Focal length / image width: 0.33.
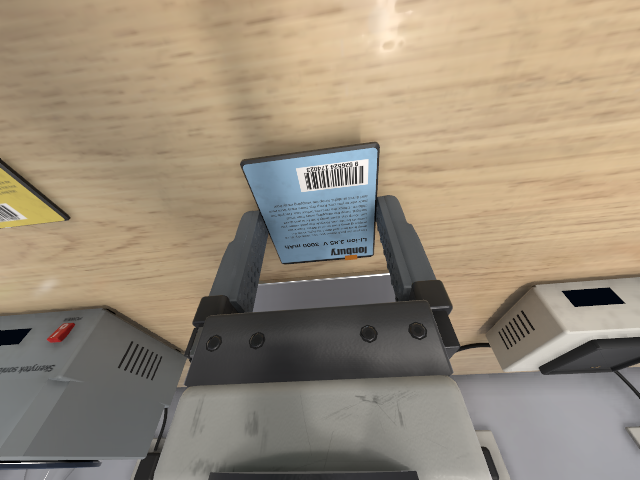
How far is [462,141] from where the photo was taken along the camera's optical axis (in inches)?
4.85

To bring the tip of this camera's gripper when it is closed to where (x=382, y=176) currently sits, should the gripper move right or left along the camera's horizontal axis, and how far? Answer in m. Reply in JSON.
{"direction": "right", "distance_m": 0.038}

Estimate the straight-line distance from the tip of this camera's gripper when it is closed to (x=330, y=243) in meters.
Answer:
0.021

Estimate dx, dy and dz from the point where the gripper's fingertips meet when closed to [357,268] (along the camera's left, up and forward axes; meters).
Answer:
(-0.034, -0.039, 0.075)

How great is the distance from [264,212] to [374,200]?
0.189 ft

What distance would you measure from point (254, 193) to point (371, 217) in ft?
0.204

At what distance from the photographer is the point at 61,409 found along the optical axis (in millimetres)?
198

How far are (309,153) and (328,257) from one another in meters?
0.071

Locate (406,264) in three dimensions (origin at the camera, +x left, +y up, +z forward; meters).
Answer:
(-0.033, -0.009, 0.089)

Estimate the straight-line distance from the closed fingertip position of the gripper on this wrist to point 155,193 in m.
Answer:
0.105

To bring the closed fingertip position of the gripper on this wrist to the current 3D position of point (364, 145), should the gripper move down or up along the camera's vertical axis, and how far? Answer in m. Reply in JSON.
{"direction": "up", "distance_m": 0.026}

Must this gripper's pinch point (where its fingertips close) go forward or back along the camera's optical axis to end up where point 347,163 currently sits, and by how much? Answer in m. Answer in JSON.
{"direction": "back", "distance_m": 0.027}

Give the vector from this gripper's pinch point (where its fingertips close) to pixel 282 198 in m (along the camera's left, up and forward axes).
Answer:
(0.018, 0.007, -0.013)

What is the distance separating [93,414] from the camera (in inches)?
8.73

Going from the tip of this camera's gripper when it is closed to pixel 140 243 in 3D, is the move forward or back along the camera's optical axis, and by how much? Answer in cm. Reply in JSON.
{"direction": "forward", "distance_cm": 4.9}

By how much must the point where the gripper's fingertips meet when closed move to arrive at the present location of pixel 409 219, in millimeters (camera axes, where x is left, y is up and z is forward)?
(-63, 0, 34)

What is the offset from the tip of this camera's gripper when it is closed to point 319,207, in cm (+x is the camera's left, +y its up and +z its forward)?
(0.0, 0.3, -0.9)

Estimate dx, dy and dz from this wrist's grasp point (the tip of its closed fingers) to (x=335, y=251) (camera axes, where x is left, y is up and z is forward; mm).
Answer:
(-10, -21, 17)

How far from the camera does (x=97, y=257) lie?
19.0cm

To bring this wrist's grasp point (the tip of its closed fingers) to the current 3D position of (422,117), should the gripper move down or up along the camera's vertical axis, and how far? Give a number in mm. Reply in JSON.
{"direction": "up", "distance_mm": 46}
